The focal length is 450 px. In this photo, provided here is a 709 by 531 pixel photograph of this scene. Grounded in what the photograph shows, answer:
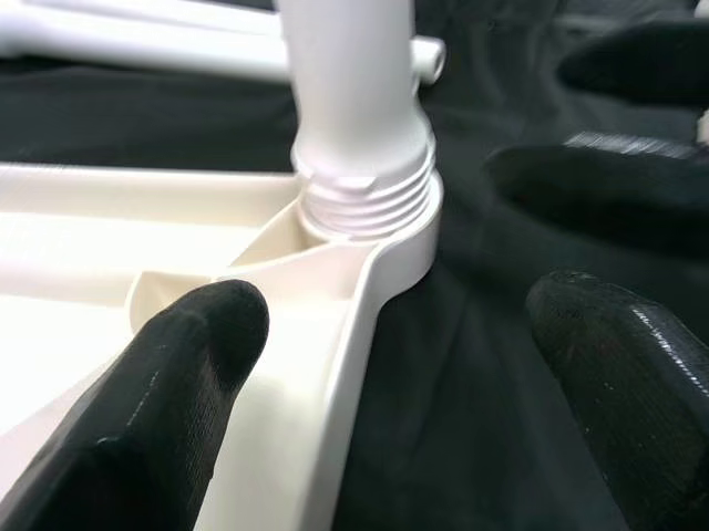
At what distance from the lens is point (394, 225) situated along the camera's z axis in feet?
0.51

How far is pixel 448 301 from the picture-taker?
16.5 centimetres

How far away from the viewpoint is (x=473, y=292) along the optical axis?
16.5 cm

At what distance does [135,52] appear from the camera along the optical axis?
280mm

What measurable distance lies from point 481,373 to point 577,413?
0.06 metres

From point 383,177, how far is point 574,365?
0.281ft

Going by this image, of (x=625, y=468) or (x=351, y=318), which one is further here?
(x=351, y=318)

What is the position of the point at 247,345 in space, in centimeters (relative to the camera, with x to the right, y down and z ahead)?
(-2.3, 1.7, 9.2)

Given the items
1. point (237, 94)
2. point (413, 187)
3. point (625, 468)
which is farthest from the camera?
point (237, 94)

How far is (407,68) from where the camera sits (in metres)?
0.13

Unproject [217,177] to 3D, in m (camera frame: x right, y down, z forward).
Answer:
(-0.059, -0.036, 0.189)

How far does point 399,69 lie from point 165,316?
9.7 centimetres

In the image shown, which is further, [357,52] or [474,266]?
[474,266]

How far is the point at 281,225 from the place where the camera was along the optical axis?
17.6 centimetres

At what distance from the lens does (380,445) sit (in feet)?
0.44

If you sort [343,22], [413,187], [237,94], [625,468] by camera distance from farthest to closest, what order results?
1. [237,94]
2. [413,187]
3. [343,22]
4. [625,468]

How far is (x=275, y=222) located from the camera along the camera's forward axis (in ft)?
0.57

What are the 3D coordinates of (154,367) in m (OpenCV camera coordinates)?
(-0.028, 0.015, 0.063)

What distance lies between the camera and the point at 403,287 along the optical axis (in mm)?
172

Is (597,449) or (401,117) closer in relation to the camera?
(597,449)

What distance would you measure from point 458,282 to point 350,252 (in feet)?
0.14

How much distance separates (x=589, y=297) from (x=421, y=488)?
0.250 ft

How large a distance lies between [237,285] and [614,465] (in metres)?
0.07
